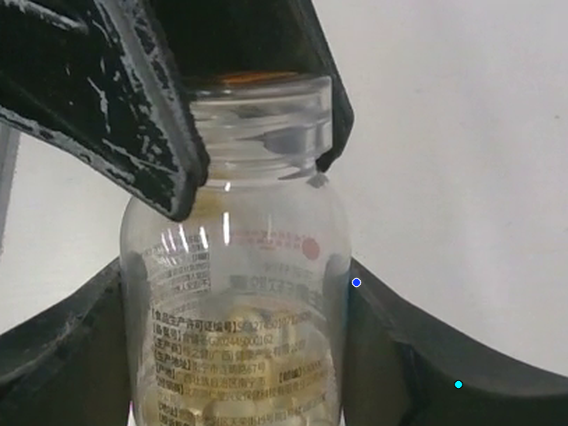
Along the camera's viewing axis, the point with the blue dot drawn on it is 0.12 m out.
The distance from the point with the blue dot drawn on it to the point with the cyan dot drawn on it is 0.06 m.
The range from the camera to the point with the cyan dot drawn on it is 0.07 m.
